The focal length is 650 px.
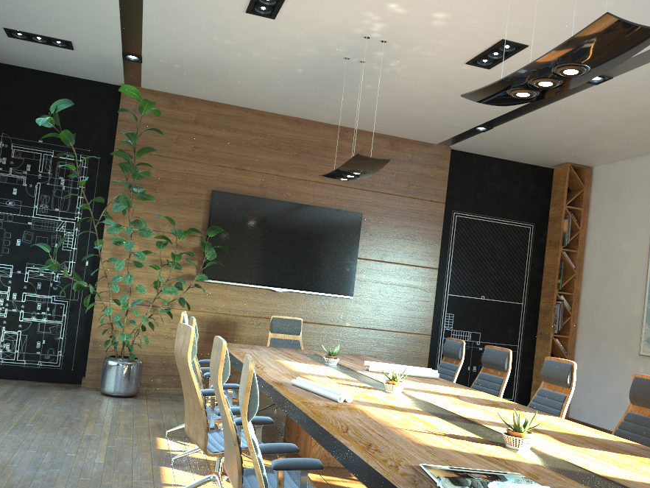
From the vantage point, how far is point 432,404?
406 cm

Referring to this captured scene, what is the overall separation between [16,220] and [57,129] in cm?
120

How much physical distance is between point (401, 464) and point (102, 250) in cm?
633

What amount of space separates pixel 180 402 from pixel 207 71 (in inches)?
147

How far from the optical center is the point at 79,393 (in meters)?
7.30

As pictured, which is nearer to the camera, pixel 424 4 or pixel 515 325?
pixel 424 4

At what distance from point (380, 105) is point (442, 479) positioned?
616 centimetres

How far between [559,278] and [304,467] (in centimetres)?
736

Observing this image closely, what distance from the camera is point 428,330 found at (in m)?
9.07

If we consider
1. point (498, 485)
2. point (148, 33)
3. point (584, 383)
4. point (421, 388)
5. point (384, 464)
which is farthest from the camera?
point (584, 383)

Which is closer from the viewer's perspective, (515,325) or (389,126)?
(389,126)

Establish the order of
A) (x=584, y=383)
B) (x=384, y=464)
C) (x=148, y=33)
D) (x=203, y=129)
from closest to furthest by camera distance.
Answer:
(x=384, y=464) < (x=148, y=33) < (x=203, y=129) < (x=584, y=383)

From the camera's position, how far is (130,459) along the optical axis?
4.86 m

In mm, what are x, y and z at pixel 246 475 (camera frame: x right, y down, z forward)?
(-412, 1221, 3390)

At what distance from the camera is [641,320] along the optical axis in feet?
26.8

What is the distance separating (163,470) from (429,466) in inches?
115

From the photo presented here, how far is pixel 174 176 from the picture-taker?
27.0 ft

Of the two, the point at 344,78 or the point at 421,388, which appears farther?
the point at 344,78

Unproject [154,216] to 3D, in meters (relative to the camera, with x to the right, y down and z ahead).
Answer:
(-2.12, -0.34, 8.12)

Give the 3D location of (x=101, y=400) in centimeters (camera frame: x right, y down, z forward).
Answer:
(-243, 171, 702)

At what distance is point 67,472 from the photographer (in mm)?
4367

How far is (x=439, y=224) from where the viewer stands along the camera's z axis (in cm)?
919

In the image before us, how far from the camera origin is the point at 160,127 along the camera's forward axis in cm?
820
